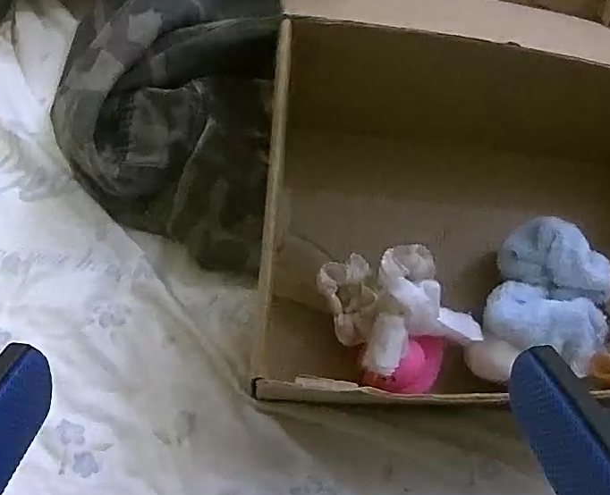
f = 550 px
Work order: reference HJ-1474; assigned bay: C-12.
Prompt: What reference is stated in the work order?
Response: The stated reference is HJ-1474.

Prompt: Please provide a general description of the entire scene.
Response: An open cardboard box rests on a pale fabric with a faint floral pattern, and it holds a bright pink object, a crumpled whitish item and fluffy light blue items. A dark camouflage-patterned garment lies to the left of the box. Two blue gripper fingers are visible at the lower edges of the view.

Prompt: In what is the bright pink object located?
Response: In the open cardboard box.

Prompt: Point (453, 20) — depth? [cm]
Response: Depth: 30.2 centimeters.

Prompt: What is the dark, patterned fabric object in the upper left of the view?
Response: It is a garment with a camouflage pattern.

